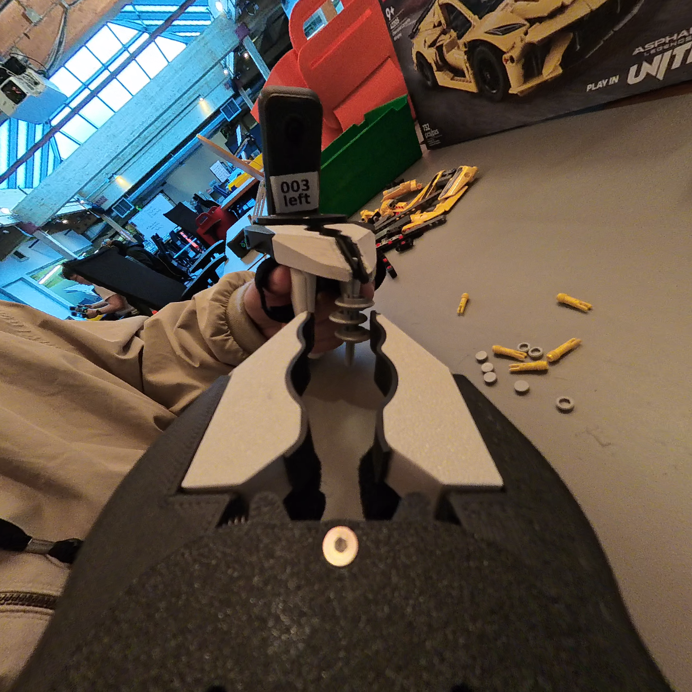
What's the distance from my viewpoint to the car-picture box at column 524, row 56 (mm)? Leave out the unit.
345
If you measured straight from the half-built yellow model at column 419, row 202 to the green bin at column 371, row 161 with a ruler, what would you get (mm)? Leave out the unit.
205
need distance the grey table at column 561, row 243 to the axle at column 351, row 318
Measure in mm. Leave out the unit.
208
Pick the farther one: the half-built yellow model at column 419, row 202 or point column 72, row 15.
point column 72, row 15
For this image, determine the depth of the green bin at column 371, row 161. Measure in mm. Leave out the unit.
538
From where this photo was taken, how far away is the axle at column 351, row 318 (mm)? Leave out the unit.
136
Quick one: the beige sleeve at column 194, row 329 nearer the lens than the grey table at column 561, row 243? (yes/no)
No.
